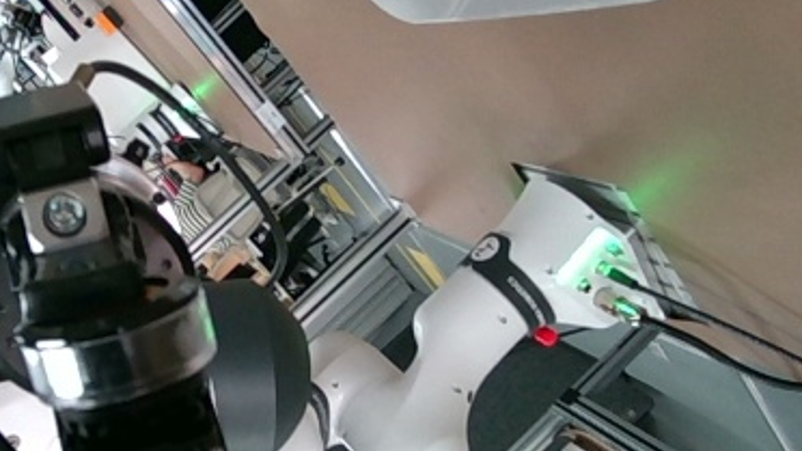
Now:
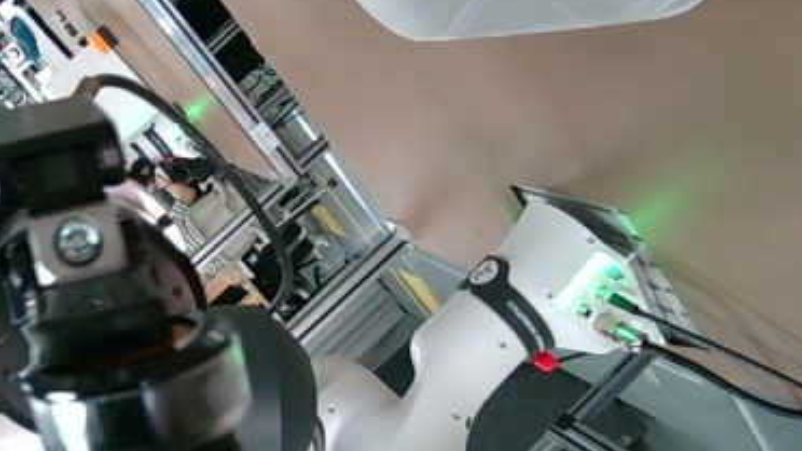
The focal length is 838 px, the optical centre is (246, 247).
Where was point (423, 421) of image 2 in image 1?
[425, 395]
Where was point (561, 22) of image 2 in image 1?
[549, 6]
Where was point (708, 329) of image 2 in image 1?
[705, 303]
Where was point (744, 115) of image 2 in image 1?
[737, 93]
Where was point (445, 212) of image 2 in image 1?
[448, 190]
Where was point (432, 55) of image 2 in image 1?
[433, 34]
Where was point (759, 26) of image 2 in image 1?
[750, 6]
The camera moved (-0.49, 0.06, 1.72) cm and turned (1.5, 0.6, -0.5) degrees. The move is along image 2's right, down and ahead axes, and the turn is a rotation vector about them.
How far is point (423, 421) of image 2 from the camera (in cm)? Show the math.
In image 1: (425, 395)
Lens distortion: small
Without the rotation = (425, 395) rotated by (-1.5, -0.6, 0.5) degrees = (415, 419)
Shift in x = 415 - 423 = -8 px, too small to triangulate
Depth by eye ≈ 92.2 cm
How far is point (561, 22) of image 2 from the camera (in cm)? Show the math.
In image 1: (549, 6)
Lens distortion: small
Without the rotation = (549, 6) rotated by (-1.5, -0.6, 0.5) degrees = (539, 33)
Shift in x = 539 - 561 = -22 px
Pixels from centre = 539 - 246 = 293 px
Depth = (focal length × move right - pixels from centre × move ahead) / shift = (838 × (-0.49) - 293 × 1.72) / (-22) = (-410.62 - 503.96) / (-22) = -914.58 / (-22) = 41.6 cm
